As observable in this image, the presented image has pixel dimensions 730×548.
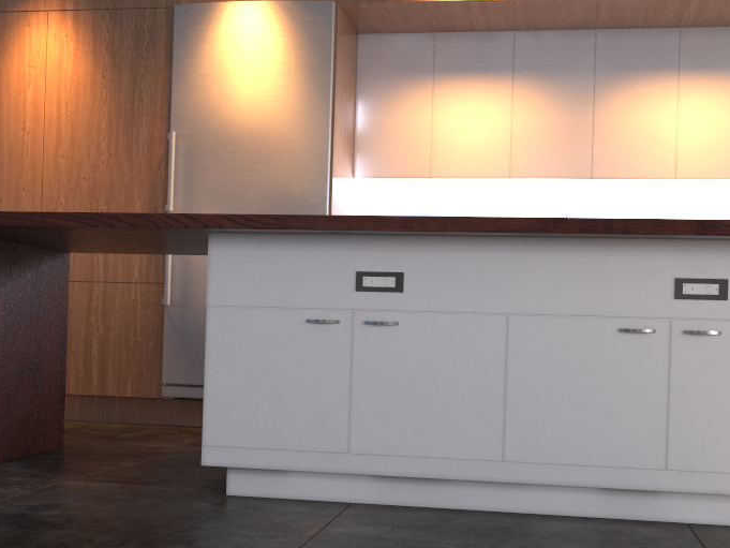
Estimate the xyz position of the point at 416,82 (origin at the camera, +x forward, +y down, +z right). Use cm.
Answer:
(592, -118, 32)

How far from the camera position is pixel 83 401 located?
5681mm

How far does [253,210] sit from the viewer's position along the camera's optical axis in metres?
5.43

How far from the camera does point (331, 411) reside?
10.4ft

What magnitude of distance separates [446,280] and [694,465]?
988 millimetres

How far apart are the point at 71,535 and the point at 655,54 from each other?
175 inches

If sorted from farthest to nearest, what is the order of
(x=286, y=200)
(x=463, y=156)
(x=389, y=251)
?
1. (x=463, y=156)
2. (x=286, y=200)
3. (x=389, y=251)

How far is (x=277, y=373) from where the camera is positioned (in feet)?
10.6

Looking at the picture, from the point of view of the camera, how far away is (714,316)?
9.72 feet

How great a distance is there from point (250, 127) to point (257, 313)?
2.42 m

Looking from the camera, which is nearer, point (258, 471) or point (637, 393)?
point (637, 393)

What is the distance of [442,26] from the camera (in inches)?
228

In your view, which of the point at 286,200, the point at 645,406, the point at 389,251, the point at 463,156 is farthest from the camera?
the point at 463,156

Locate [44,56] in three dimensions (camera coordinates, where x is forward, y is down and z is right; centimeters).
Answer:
(581, -129, -191)

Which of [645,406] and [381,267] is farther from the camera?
[381,267]

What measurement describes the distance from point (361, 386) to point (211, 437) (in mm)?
555

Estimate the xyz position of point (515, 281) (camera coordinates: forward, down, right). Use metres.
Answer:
(3.09, 0.02, 0.49)

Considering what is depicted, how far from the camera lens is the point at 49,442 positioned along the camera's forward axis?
4334mm

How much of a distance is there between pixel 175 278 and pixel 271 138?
0.97 meters

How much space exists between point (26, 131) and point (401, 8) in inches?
92.3

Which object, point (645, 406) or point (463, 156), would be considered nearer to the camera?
point (645, 406)

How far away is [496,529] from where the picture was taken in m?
2.82

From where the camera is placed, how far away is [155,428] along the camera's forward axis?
211 inches
